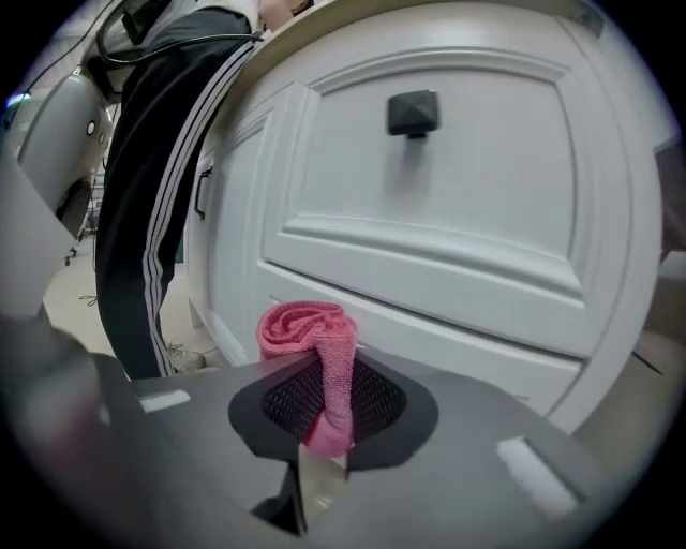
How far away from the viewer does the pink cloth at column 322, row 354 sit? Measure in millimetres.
94 mm
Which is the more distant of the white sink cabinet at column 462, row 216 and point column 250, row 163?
point column 250, row 163
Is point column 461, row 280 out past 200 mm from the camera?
no
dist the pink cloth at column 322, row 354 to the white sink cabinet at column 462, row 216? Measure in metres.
0.117 m
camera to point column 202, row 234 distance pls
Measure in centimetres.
32.2 cm
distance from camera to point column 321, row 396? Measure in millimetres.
94 mm
